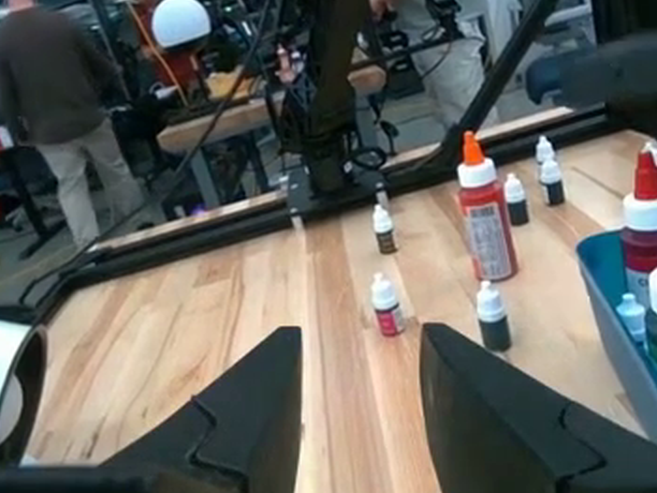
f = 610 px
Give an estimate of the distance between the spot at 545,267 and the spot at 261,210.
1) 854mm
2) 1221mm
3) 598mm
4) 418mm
4
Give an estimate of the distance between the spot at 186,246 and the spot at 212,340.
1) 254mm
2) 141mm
1
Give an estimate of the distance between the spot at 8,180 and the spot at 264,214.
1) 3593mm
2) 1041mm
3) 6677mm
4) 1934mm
1
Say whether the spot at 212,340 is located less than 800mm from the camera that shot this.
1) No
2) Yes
2
